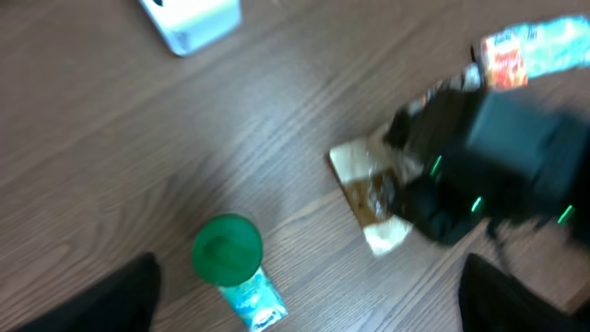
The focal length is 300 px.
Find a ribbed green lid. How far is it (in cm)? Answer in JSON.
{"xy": [228, 241], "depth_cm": 27.9}
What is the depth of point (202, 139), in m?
0.36
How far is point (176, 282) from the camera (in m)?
0.35
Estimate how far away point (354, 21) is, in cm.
39.7
